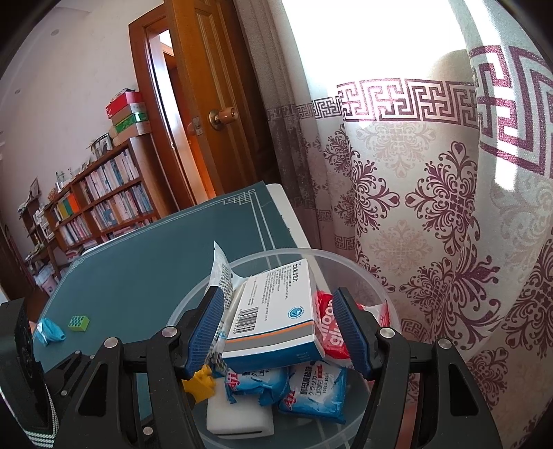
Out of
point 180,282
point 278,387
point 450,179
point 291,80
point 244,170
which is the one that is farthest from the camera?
point 244,170

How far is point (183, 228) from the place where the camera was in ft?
1.511

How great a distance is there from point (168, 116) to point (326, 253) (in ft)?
4.795

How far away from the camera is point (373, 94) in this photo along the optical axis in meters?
0.174

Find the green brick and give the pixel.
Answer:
(79, 323)

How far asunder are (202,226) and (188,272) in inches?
5.94

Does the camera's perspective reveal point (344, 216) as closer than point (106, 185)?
Yes

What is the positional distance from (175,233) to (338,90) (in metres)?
0.431

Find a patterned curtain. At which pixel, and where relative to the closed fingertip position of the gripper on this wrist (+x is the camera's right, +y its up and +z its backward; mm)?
(432, 207), offset (193, 70, -83)

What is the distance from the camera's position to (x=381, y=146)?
204mm

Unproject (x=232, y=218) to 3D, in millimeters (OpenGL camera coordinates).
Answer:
(-94, 32, -439)

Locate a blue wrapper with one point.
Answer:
(50,331)

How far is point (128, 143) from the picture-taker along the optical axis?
38.22 inches

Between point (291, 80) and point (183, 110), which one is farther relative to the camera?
point (183, 110)

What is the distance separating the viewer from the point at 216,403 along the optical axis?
117mm

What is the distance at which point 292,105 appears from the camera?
69.1cm

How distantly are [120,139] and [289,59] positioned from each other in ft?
3.885

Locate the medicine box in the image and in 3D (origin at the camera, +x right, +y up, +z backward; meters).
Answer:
(276, 321), at (0.000, -0.058, -0.133)

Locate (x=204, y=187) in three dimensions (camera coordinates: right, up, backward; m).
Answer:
(-0.634, 0.405, -1.741)

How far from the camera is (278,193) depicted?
487 millimetres

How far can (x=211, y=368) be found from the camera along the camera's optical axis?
14.3cm
